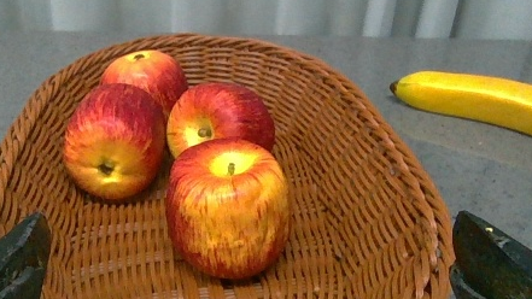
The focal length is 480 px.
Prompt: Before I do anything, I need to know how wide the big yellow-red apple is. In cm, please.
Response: 6.3

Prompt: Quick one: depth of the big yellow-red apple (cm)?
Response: 23.7

